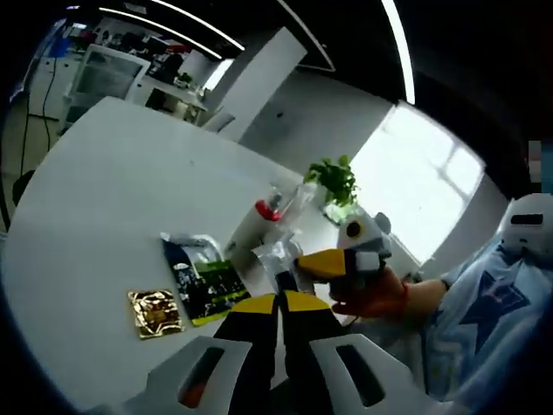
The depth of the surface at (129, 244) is 0.21 m.
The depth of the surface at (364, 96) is 2.42 m.
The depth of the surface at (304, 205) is 0.32 m.
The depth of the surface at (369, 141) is 2.36 m.
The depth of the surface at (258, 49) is 2.09 m.
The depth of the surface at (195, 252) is 0.28 m.
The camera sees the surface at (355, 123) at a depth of 2.48 m.
